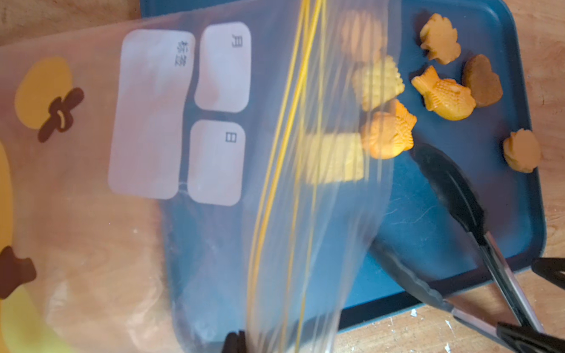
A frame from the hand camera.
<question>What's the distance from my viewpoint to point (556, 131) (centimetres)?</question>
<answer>Close to 38.6 centimetres.</answer>
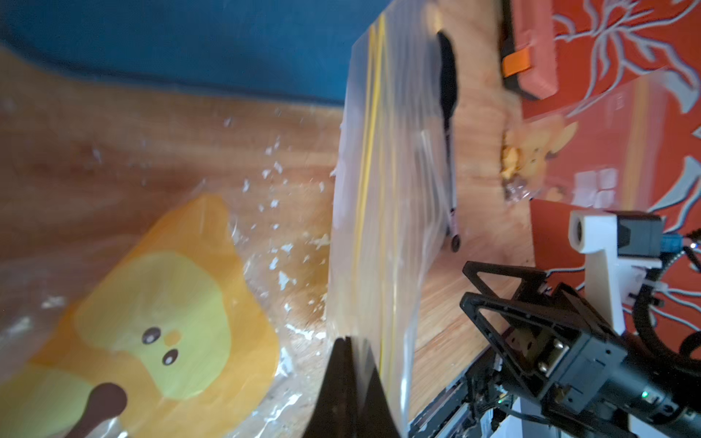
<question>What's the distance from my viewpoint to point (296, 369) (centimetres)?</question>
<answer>Close to 19.1 centimetres.</answer>
